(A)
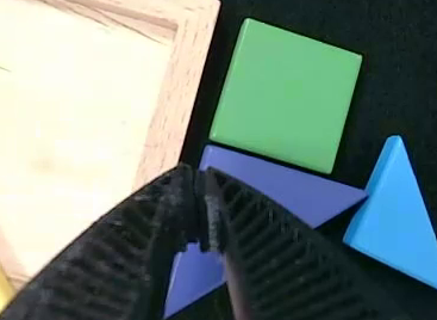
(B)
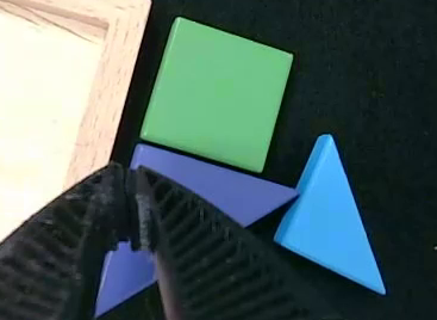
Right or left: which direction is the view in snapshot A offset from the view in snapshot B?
left

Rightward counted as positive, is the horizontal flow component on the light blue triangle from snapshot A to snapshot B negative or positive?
negative

